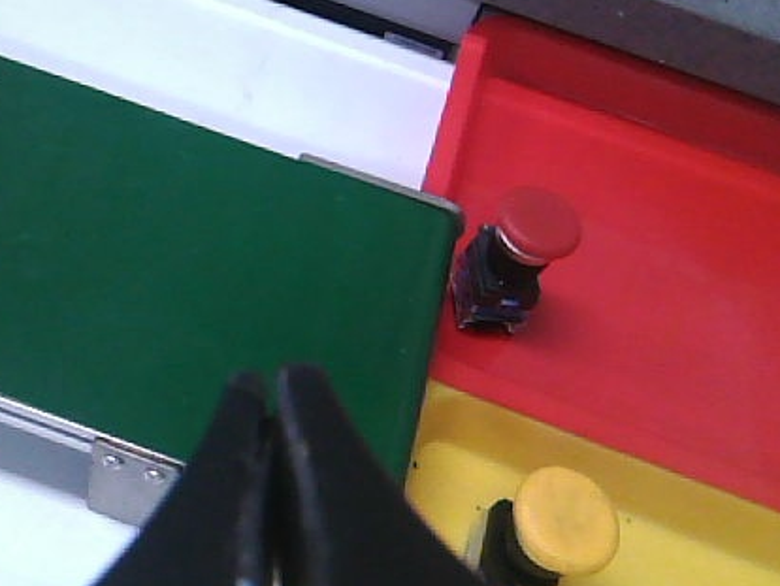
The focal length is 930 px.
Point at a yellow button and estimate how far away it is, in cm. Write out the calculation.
Position in the image: (568, 532)
Edges: (566, 468), (566, 573)
Size in pixels = 573 - 468 = 105 px
Actual size ≈ 3.6 cm
Distance from the camera = focal length · actual size / size in pixels = 930 · 3.6 / 105 = 31.9 cm
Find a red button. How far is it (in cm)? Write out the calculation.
Position in the image: (539, 225)
Edges: (519, 188), (557, 257)
Size in pixels = √((557 - 519)² + (257 - 188)²) = 79 px
Actual size ≈ 3.5 cm
Distance from the camera = focal length · actual size / size in pixels = 930 · 3.5 / 79 = 41.2 cm
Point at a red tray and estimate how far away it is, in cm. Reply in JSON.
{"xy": [701, 338], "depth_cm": 48.1}
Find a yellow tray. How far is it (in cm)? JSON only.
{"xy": [715, 577], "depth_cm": 40.4}
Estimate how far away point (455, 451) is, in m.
0.42
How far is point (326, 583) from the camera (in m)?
0.07
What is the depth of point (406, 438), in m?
0.35
